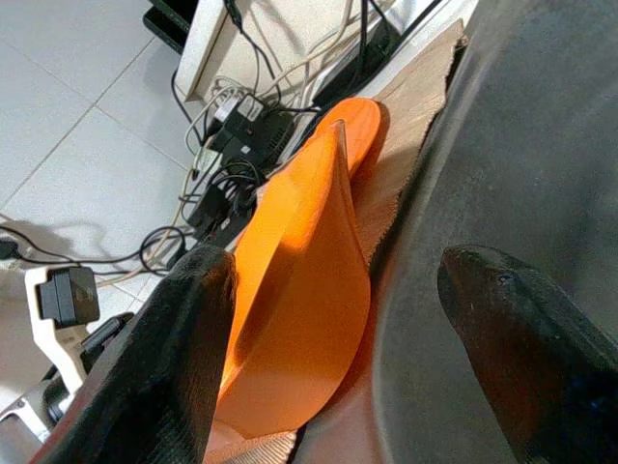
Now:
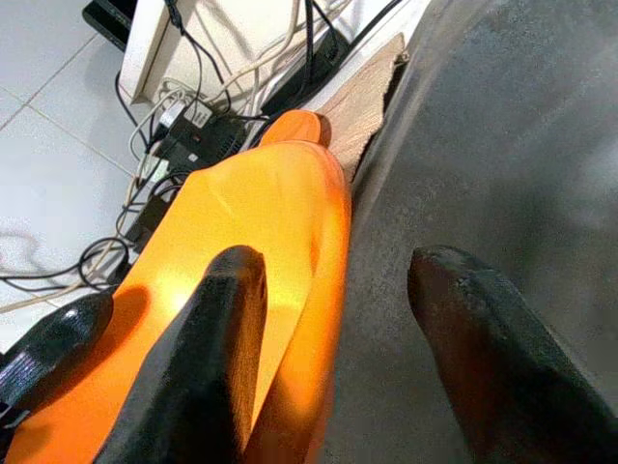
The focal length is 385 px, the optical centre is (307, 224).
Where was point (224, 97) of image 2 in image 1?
[274, 91]
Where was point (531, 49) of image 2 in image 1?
[592, 26]
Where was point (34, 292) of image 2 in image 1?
[101, 275]
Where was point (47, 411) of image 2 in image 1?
hidden
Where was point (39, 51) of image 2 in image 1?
[104, 56]
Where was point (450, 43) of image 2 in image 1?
[509, 24]
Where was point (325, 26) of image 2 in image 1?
[378, 17]
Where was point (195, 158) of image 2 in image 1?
[248, 149]
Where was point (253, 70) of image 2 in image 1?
[304, 64]
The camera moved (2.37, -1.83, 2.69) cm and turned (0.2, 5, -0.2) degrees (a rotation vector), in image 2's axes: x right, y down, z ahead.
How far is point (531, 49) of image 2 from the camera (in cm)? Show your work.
In image 1: (592, 26)
Lens distortion: small
Corrected for the turn = (592, 26) rotated by (-0.2, -5, 0.2) degrees = (543, 40)
Parallax in x = 543 - 531 = 12 px
Pixels from centre = 543 - 307 = 236 px
Depth = (focal length * move right - pixels from centre * move ahead) / parallax = (385 * 2.37 - 236 * 2.69) / 12 = (912.45 - 634.84) / 12 = 277.61 / 12 = 23.1 cm
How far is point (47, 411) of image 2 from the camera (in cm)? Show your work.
In image 1: hidden, so can't triangulate
Depth ~ 19.7 cm
